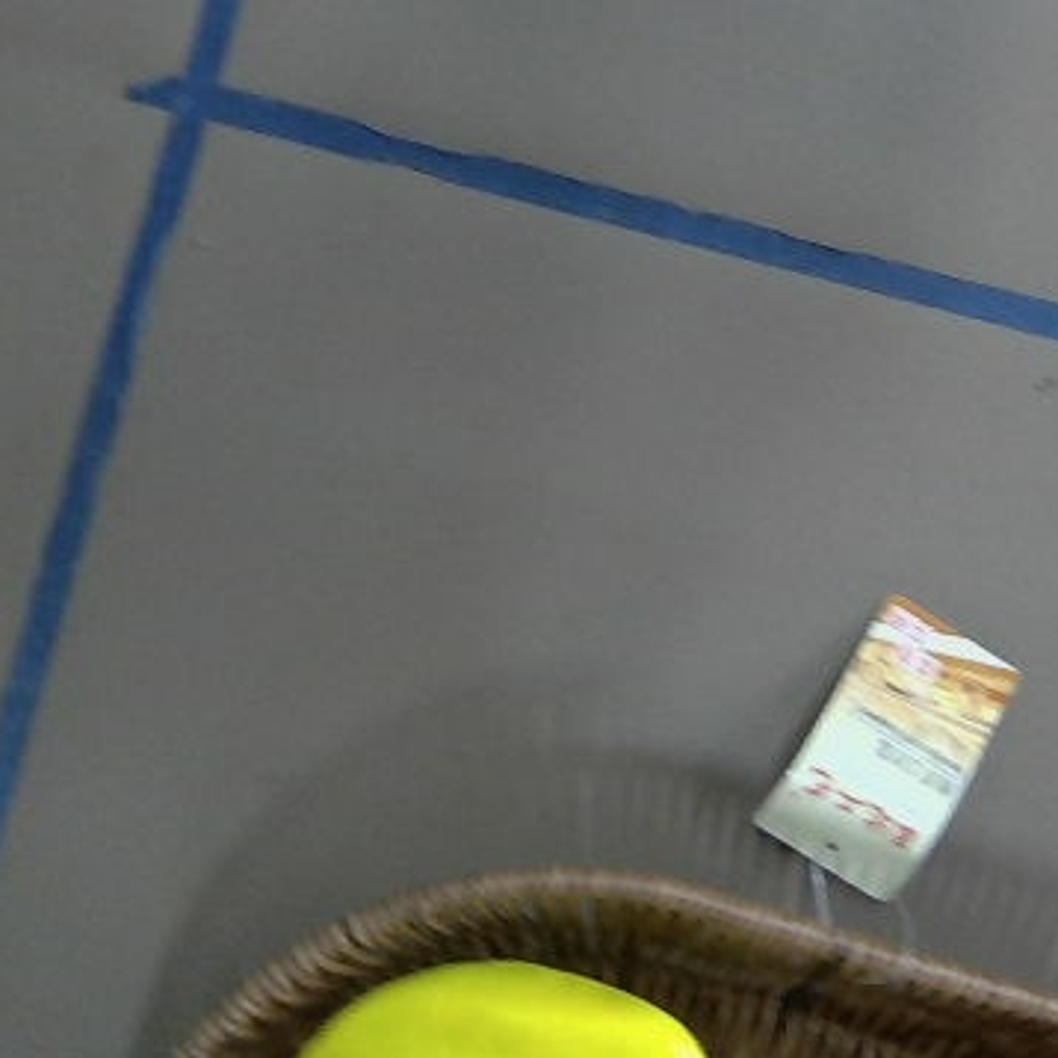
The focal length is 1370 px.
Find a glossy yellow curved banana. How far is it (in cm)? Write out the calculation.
Pixel: (483, 1021)
Endpoints: (326, 1024), (681, 1024)
Span in the image = 681 - 326 = 355 px
Physical span: about 8.2 cm
Distance = focal length * physical span / span in the image = 1370 * 8.2 / 355 = 31.6 cm
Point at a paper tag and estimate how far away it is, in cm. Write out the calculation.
Pixel: (870, 790)
Endpoints: (824, 864), (961, 636)
Span in the image = sqrt((961 - 824)^2 + (864 - 636)^2) = 266 px
Physical span: about 7.1 cm
Distance = focal length * physical span / span in the image = 1370 * 7.1 / 266 = 36.6 cm
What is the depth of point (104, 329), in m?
0.362
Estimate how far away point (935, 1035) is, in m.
0.347
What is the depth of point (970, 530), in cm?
37.4
